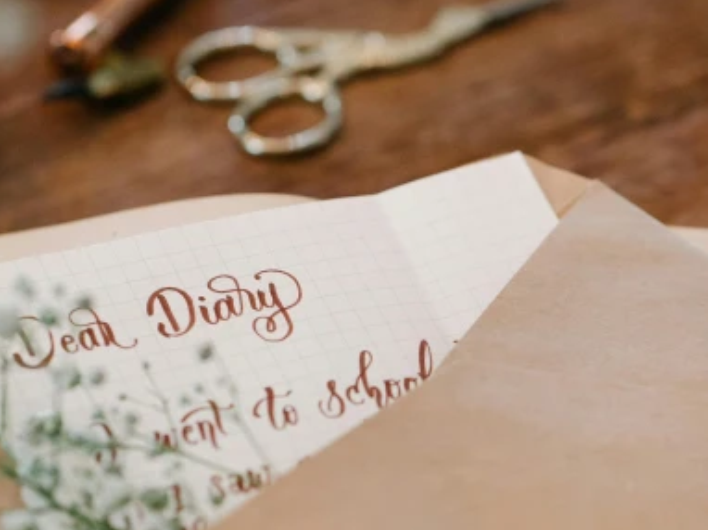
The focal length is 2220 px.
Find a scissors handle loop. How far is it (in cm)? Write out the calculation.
Position in the image: (230, 47)
Endpoints: (177, 75), (295, 47)
Size in the image = √((295 - 177)² + (75 - 47)²) = 121 px
Physical size ≈ 3.1 cm
Depth = focal length × physical size / size in the image = 2220 × 3.1 / 121 = 56.9 cm
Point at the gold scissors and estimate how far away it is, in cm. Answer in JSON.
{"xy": [328, 63], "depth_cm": 56.6}
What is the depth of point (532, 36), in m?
0.588
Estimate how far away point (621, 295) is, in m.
0.468
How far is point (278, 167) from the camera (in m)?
0.546
